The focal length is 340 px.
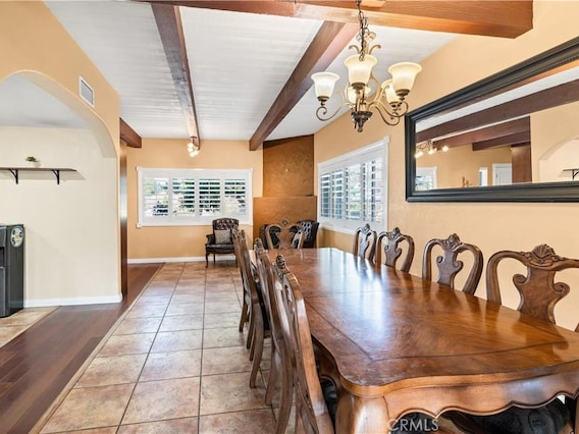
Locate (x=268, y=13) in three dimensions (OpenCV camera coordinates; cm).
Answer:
(-12, -122, 204)

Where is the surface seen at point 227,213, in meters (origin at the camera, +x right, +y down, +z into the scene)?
(-1.43, -0.08, 7.99)

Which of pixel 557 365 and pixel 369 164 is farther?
pixel 369 164

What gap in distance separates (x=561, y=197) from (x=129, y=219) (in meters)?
7.65

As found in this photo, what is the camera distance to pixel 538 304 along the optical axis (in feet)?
5.06

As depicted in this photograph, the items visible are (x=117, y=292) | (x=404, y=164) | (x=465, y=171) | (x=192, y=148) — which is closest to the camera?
(x=465, y=171)

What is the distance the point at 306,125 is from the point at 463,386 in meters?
5.92

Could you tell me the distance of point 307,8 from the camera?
6.52 ft

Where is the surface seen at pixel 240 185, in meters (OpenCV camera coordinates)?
(-1.15, -0.73, 8.00)

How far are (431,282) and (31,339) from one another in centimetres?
366

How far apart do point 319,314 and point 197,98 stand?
13.4 ft

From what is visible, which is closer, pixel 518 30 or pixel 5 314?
pixel 518 30

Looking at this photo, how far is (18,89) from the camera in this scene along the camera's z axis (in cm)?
329

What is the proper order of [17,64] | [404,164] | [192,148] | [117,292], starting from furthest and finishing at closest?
[192,148]
[117,292]
[404,164]
[17,64]

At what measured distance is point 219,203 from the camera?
797 centimetres

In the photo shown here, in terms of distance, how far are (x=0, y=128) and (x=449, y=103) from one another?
17.0 feet

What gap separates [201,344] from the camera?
3138mm

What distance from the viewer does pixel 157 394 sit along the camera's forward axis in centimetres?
233

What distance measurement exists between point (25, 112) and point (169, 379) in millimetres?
3397

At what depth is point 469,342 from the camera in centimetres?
119

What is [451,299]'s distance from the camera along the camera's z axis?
177cm

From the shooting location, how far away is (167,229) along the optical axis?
305 inches

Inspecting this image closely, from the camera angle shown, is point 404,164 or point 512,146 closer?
point 512,146
